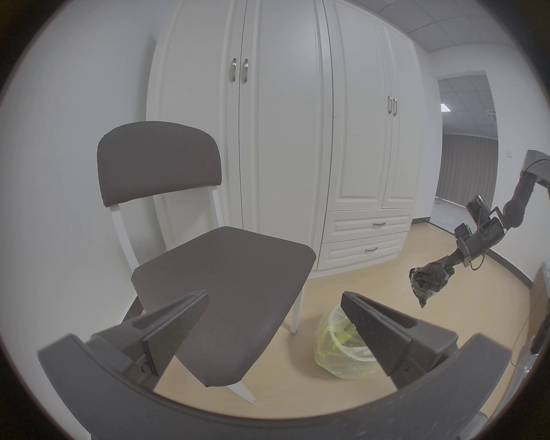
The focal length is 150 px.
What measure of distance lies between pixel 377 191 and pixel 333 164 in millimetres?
342

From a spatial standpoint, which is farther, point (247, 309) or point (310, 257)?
point (310, 257)

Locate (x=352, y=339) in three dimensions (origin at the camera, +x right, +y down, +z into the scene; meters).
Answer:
(0.277, 0.423, 0.402)

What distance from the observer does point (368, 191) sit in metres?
0.72

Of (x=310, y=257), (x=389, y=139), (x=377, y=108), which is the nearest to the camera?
(x=310, y=257)

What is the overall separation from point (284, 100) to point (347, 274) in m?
1.04

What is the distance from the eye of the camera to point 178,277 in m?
0.28

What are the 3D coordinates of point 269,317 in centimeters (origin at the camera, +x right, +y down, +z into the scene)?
(-0.9, 15.4, 21.2)

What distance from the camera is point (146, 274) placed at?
0.27 m

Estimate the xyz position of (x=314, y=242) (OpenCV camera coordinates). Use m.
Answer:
(0.211, 0.114, 0.767)

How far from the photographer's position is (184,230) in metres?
0.62

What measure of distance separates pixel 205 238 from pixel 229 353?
1.194 feet

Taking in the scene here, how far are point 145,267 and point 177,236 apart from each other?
13.84 inches

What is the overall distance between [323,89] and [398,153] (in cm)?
56.5

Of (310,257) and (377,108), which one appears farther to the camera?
(377,108)

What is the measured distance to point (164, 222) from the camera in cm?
58.4

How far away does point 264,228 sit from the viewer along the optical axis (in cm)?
68.6

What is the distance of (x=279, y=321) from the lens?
0.21 metres

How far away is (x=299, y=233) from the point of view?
730 millimetres

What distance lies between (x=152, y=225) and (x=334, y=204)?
107.5cm

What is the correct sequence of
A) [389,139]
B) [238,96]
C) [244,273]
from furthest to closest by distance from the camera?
[389,139] → [238,96] → [244,273]

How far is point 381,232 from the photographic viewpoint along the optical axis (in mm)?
844

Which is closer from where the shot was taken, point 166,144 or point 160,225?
point 166,144
